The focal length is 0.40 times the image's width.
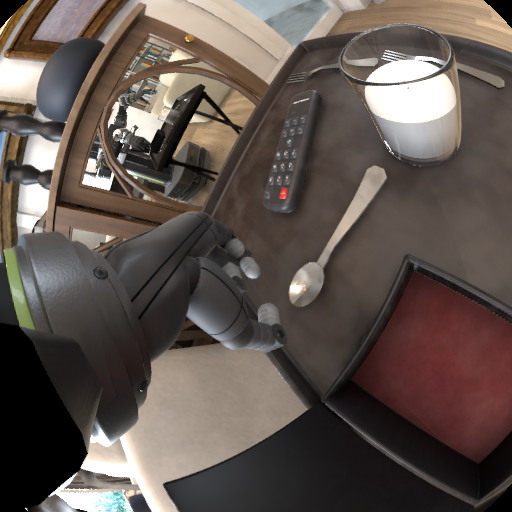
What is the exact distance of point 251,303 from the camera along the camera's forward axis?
0.799 ft

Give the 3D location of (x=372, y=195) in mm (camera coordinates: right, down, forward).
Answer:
(98, -51, 150)

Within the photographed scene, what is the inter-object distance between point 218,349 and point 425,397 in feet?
2.396

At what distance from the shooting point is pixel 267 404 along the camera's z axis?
1.890ft

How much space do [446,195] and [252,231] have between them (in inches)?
8.61

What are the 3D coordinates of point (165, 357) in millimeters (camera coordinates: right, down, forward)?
(-294, 330, 571)

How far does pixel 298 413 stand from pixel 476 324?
2.390 ft

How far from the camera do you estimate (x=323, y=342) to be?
0.169 meters

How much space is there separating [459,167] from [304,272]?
6.80 inches

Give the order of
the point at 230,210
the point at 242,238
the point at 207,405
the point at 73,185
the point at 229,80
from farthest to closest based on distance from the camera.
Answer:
1. the point at 207,405
2. the point at 229,80
3. the point at 73,185
4. the point at 230,210
5. the point at 242,238

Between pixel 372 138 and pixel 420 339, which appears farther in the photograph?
pixel 372 138

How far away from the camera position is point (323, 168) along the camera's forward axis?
0.196 meters

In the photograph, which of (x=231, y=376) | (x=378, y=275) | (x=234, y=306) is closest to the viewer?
(x=234, y=306)

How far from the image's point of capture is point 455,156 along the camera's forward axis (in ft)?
0.317

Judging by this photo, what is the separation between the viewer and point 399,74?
8.5 centimetres

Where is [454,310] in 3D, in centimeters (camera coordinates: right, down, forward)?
(13.6, 3.7, 9.1)

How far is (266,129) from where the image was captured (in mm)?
277

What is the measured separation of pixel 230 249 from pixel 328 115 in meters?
0.198

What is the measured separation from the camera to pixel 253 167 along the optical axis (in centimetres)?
28.4

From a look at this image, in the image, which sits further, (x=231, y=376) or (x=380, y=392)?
(x=231, y=376)

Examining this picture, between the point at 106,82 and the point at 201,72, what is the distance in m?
0.255

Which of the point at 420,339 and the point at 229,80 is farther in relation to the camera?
the point at 229,80

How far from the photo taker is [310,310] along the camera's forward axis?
0.185 m
